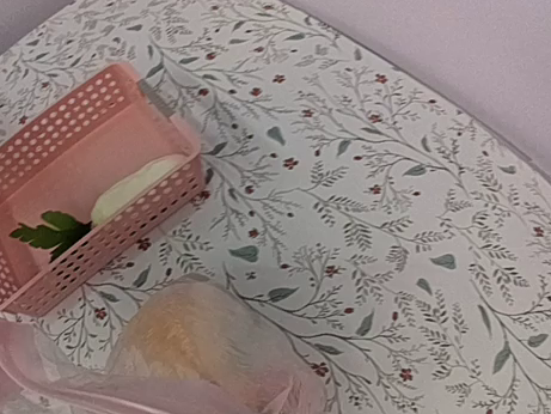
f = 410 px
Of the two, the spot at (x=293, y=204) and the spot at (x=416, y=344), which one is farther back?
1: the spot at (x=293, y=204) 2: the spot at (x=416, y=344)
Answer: 1
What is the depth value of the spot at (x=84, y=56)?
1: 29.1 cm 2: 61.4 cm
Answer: 2
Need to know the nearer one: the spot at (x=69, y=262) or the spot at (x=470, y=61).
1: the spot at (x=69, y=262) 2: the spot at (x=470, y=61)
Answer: 1
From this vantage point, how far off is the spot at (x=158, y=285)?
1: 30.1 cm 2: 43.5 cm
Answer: 2
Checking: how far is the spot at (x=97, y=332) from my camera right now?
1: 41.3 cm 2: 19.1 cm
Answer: 1
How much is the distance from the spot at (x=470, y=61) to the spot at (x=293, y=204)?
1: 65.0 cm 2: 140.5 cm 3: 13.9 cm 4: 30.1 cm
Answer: 4
